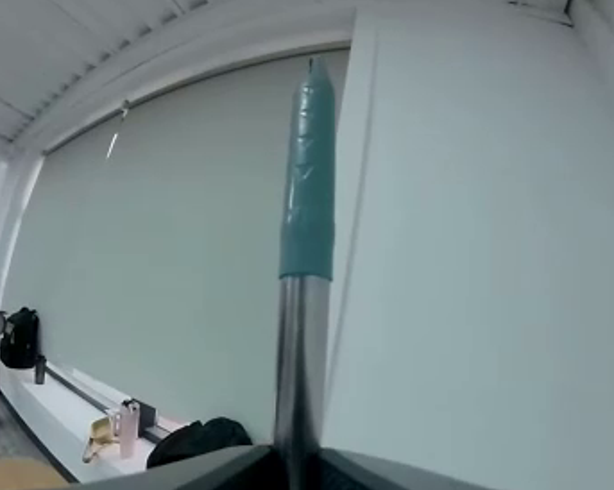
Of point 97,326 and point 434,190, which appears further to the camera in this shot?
point 97,326

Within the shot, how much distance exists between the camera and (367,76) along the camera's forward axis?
0.953m

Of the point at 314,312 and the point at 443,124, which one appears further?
the point at 443,124

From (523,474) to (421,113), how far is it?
3.481ft

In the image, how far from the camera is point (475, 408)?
0.508 meters

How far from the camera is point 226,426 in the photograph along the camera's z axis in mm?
778

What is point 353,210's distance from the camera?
78.2cm

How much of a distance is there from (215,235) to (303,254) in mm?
1134

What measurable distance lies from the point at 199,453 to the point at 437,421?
0.703 meters

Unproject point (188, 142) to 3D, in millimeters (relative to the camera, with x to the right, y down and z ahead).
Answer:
(-629, -584, 1433)

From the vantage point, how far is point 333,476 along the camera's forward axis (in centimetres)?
7.3

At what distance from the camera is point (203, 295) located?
1.084m

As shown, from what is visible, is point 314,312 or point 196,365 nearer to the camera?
point 314,312

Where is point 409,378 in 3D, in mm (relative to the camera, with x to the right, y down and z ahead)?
(256, 314, 582)

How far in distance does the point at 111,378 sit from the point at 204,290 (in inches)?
30.69

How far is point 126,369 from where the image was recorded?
110.3 centimetres

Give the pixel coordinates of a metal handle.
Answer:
(289, 403)

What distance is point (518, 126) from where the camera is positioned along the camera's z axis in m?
0.729

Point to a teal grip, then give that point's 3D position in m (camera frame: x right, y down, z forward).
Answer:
(305, 199), at (-0.001, -0.017, 0.104)
